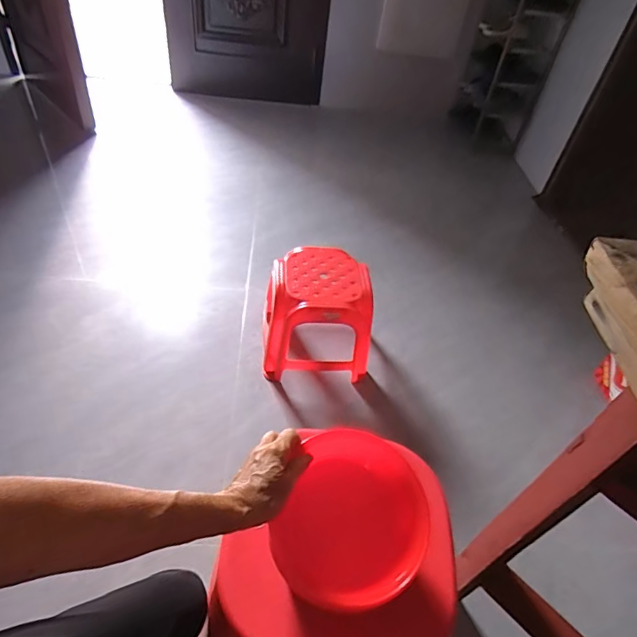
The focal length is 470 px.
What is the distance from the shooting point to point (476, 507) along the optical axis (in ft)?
3.565

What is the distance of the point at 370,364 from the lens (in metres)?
1.380

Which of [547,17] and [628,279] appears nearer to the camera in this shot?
[628,279]

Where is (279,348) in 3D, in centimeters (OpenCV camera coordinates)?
(-10.5, 8.1, 125.3)

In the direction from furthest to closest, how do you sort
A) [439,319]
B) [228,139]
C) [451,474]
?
[228,139], [439,319], [451,474]

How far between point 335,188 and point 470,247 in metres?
0.649

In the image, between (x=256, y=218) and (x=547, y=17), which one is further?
(x=547, y=17)

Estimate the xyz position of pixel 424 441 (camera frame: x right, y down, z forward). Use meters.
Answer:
(0.277, 0.322, 1.233)

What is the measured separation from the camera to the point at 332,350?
4.861 ft

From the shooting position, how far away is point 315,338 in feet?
4.843

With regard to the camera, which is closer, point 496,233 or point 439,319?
point 439,319

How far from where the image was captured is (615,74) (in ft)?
5.921

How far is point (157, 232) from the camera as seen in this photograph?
5.466ft

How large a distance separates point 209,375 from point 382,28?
2.215 meters

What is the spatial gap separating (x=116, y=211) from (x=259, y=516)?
5.233ft

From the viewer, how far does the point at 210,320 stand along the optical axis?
4.681 feet

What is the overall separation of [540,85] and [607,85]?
0.513 meters

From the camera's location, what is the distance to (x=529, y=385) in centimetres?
136.4

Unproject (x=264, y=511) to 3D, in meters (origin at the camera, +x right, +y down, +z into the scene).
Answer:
(-0.050, 0.178, 0.434)

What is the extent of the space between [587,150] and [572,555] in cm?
159.8

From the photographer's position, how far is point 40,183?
2045 millimetres

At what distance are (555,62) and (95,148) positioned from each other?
85.84 inches

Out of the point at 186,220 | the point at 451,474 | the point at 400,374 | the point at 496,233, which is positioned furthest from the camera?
the point at 496,233
